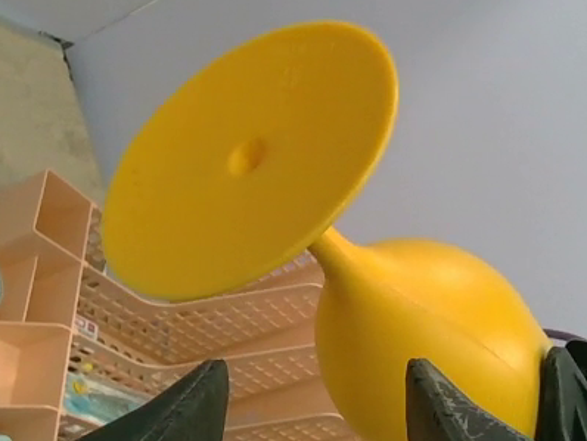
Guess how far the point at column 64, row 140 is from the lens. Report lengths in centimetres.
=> approx. 80.3 centimetres
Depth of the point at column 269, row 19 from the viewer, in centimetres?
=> approx. 82.4 centimetres
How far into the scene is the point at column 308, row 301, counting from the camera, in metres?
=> approx. 0.696 metres
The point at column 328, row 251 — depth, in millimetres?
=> approx. 155 millimetres
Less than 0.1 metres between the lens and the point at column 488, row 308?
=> no
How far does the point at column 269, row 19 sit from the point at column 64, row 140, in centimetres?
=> approx. 32.1 centimetres
